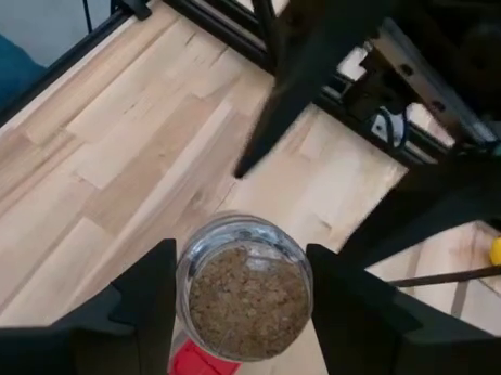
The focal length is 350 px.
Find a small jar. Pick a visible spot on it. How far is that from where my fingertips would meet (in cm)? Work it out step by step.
Where the fingertips would meet: pixel (243, 257), depth ≈ 10.9 cm
Small jar: pixel (245, 305), depth ≈ 8.5 cm
Forward = object depth - fingertip depth = 8.5 - 10.9 = -2.4 cm
Right of the fingertips ≈ -0.2 cm
Down from the fingertips ≈ 0.8 cm
Straight-line distance = √(forward² + right² + down²) = √((-2.4)² + (-0.2)² + 0.8²) = 2.5 cm
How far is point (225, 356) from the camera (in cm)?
8.6
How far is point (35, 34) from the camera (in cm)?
128.4
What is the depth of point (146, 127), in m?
0.454
